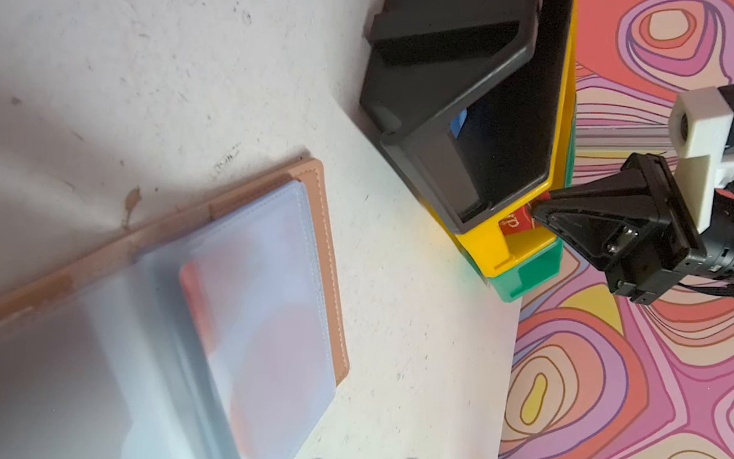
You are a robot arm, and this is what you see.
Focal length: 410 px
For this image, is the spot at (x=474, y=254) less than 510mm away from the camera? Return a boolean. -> True
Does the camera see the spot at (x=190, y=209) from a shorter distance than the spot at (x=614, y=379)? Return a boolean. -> True
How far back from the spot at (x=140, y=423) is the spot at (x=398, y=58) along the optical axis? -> 94mm
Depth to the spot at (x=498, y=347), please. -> 623mm
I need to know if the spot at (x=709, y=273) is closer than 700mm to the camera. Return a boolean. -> True
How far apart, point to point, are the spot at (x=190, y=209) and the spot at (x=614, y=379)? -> 835mm
